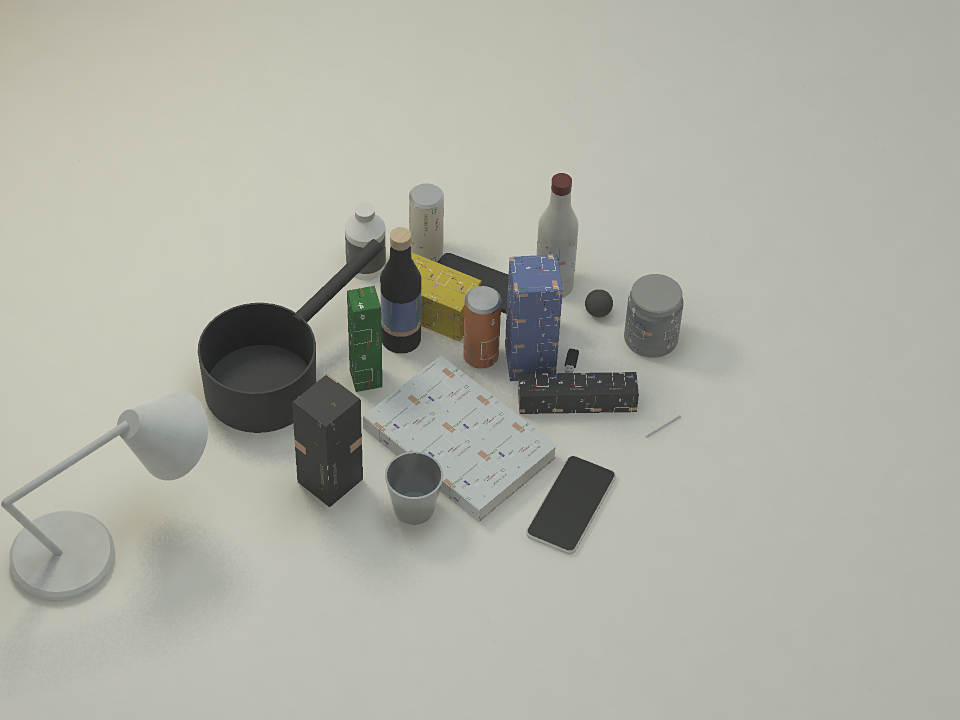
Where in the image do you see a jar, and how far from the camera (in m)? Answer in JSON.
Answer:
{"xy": [653, 316], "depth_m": 3.226}

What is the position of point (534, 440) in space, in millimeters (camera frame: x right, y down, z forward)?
(78, 115, 3162)

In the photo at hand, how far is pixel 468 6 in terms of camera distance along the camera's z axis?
378.1cm

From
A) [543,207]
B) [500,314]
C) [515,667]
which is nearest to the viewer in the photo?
[515,667]

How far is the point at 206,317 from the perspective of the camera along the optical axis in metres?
3.331

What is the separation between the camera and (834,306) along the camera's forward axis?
11.070 feet

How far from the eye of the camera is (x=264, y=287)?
3.371 meters

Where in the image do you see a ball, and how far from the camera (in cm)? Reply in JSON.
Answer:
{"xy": [599, 303], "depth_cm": 331.7}

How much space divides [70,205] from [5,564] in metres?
0.676

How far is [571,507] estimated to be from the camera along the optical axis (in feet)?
10.224

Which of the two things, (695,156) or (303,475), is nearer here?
(303,475)

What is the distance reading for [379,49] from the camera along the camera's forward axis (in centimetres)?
370.9

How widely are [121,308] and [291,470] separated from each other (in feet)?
1.327

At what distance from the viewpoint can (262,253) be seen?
341.5 centimetres

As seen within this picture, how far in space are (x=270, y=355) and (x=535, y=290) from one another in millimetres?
435

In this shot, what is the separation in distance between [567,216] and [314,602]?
68.9cm

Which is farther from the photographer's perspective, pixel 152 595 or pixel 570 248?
pixel 570 248

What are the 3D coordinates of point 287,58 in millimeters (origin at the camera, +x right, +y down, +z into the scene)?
(-322, -505, 3690)

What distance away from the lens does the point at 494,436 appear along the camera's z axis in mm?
3165
